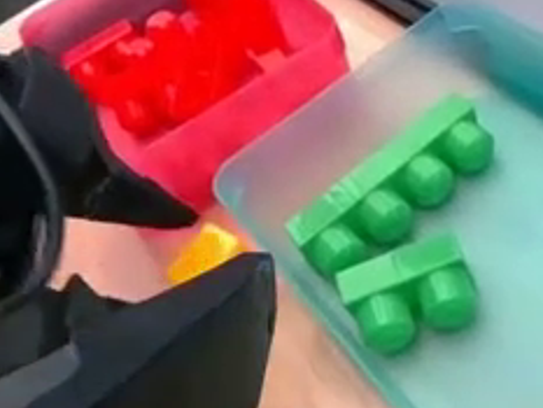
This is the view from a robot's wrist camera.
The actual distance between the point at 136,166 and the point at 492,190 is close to 20.7 centimetres.
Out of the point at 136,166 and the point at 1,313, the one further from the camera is the point at 136,166.
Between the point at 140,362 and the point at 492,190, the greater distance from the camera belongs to the point at 492,190.
